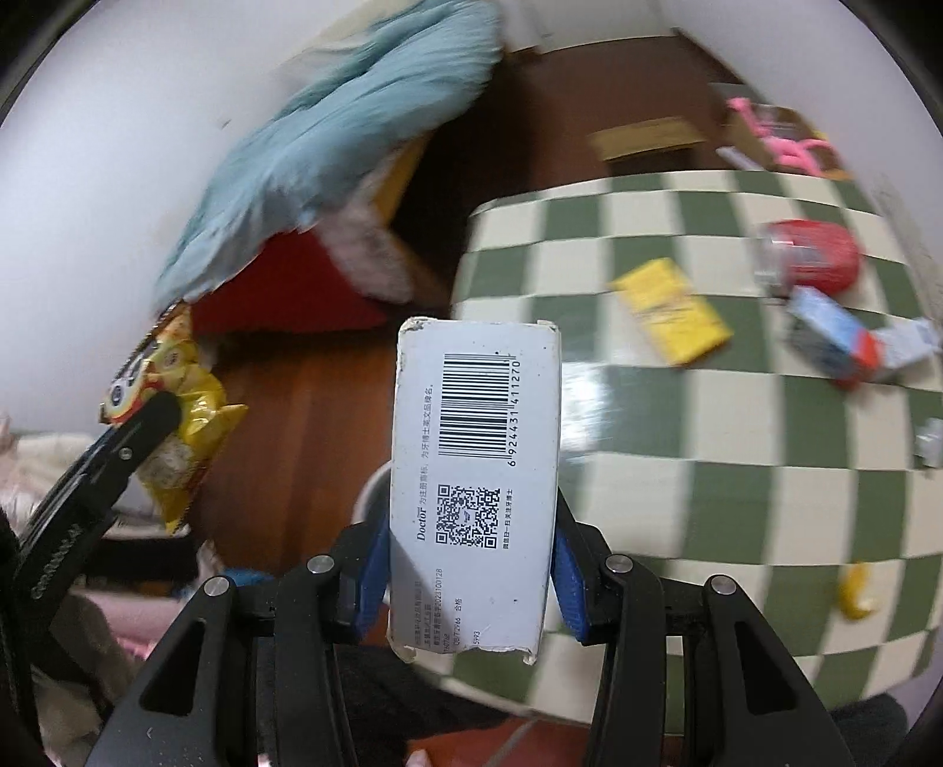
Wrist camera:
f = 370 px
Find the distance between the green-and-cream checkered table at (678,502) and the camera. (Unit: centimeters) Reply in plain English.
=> It's roughly 22.5 centimetres from the lens.
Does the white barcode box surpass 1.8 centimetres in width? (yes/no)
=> Yes
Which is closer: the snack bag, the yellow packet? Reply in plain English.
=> That would be the snack bag.
